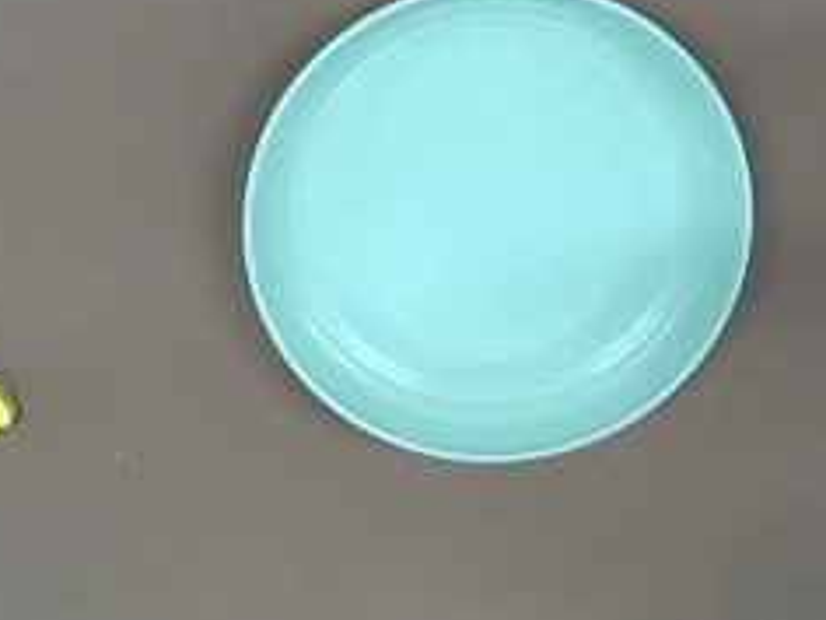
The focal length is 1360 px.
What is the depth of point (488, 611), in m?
0.607
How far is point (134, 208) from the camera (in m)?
0.549
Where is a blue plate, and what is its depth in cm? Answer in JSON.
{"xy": [502, 187], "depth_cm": 54.7}
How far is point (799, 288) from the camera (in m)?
0.565
